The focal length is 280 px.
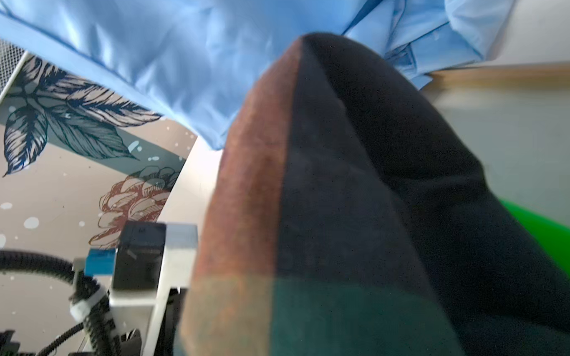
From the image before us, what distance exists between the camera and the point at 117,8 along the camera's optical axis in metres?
0.185

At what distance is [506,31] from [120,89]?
1.174 ft

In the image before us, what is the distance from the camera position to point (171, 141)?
0.691m

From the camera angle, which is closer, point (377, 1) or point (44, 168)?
point (377, 1)

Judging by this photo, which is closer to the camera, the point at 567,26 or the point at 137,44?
the point at 137,44

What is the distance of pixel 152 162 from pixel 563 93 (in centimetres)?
70.8

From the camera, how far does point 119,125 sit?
0.612 meters

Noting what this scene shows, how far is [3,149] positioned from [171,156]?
0.304m

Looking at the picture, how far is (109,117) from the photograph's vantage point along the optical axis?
0.597m

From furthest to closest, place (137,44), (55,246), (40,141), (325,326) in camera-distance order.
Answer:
(55,246) → (40,141) → (137,44) → (325,326)

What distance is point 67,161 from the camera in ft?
1.870

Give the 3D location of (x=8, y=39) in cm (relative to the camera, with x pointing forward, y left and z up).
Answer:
(17.8, 18.2, 8.5)

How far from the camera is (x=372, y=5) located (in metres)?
0.299

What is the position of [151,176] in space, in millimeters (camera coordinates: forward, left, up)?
(682, 328, 4)

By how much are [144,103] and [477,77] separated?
30.7 cm

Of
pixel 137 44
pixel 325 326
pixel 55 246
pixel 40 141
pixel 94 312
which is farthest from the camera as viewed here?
pixel 55 246

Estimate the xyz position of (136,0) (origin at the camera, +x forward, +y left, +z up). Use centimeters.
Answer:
(18.8, 10.3, 11.5)

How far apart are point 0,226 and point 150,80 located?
1.857ft

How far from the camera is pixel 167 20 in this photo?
0.673 feet

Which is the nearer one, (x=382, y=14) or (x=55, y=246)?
(x=382, y=14)

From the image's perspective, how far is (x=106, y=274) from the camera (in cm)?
16.6

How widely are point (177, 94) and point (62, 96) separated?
0.478 metres

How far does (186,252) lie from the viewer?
0.169 metres
